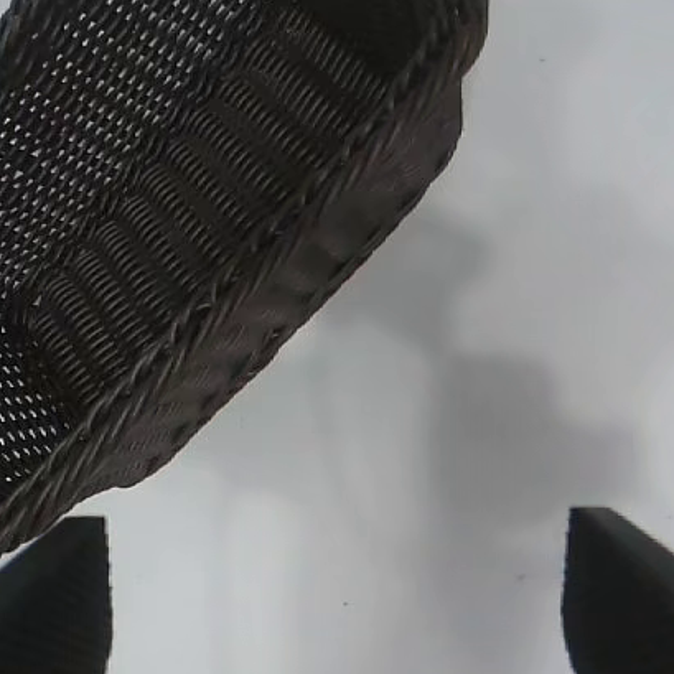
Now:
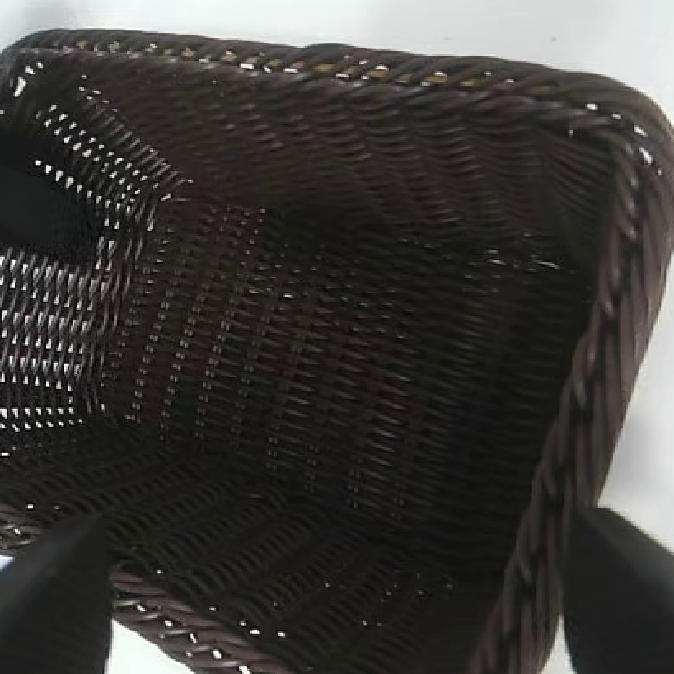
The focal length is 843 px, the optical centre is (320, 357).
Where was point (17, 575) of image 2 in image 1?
on the gripper
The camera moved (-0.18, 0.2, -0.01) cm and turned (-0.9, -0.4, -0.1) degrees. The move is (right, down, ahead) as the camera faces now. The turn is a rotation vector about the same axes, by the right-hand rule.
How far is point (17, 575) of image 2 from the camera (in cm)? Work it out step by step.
Match in image 1: it moves with the camera, so can't triangulate
Depth ≈ 9.9 cm
